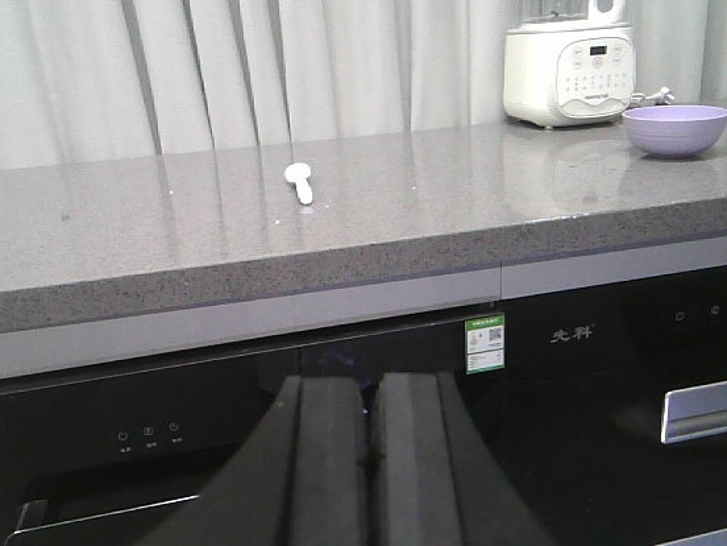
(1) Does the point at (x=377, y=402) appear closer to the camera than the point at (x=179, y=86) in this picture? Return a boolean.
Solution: true
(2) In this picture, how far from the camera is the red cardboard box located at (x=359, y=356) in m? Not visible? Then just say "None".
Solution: None
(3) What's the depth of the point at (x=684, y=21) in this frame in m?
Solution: 1.291 meters
